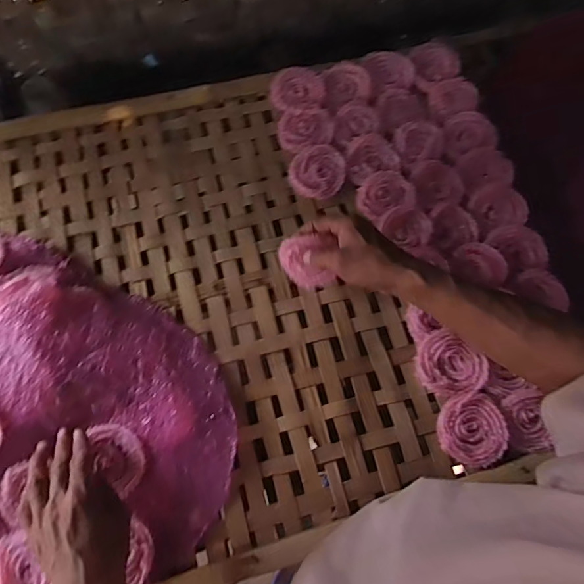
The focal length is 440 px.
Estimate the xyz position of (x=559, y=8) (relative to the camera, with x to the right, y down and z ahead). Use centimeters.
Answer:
(54.7, -57.8, 89.3)

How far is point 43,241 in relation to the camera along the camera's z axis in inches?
21.18

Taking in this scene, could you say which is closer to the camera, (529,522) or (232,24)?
(529,522)

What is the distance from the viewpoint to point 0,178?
0.566m

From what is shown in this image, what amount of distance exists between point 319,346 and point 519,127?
35.63 inches

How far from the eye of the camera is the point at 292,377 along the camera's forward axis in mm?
515

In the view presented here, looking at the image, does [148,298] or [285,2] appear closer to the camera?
[148,298]

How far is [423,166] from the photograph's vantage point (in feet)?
1.937

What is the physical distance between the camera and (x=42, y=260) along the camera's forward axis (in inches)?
20.78

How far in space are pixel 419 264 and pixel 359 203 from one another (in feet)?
0.568

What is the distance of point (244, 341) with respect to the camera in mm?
525

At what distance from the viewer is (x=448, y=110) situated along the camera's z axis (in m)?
0.613

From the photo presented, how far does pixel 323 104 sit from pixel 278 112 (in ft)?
0.209

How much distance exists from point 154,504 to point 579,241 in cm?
62.1

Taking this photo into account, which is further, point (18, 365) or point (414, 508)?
point (18, 365)

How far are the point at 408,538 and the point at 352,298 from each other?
26.9 centimetres

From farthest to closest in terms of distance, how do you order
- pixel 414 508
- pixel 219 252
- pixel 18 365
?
1. pixel 219 252
2. pixel 18 365
3. pixel 414 508

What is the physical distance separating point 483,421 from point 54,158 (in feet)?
2.053

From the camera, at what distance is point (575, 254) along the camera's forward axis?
1.977 ft

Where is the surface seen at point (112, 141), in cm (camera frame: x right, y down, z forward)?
(-24.2, -20.2, 58.9)

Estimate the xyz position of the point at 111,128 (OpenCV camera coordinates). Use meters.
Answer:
(-0.245, -0.222, 0.595)

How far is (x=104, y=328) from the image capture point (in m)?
0.498

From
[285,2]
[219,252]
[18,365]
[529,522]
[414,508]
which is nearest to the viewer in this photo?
[529,522]
